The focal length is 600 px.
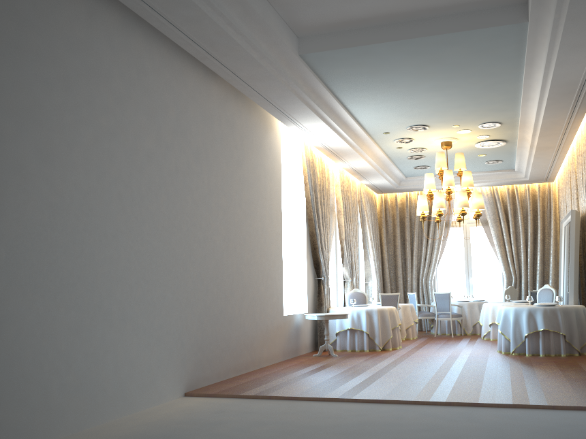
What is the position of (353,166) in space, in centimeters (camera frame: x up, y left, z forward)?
(124, -141, 1404)

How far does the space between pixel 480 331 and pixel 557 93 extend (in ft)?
26.1

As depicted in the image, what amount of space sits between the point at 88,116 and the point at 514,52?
555cm

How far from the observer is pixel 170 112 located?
7260 mm

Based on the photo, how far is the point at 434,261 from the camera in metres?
17.2

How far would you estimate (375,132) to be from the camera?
12.1 metres

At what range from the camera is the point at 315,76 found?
878 centimetres

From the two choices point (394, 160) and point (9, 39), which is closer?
point (9, 39)

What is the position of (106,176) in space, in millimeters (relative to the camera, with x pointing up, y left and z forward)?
(424, 1840, 6031)

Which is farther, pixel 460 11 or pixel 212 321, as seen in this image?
pixel 212 321

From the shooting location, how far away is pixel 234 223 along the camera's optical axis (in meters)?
8.83

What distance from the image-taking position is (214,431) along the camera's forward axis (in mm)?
5310

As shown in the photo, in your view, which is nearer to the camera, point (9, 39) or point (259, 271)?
point (9, 39)

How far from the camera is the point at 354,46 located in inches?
308

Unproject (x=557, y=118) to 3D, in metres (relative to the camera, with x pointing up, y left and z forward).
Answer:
(1.75, -4.56, 10.27)

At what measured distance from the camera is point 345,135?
11503 mm

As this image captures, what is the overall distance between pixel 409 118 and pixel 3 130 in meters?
7.76

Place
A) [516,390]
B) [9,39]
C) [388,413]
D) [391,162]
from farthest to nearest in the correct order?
[391,162] → [516,390] → [388,413] → [9,39]

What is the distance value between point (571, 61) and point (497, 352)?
5554 mm

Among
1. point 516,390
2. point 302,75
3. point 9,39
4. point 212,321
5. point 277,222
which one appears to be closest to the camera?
point 9,39

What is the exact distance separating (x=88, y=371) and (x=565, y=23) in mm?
6139

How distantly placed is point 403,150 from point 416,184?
11.5 feet

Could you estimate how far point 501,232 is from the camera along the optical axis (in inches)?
661
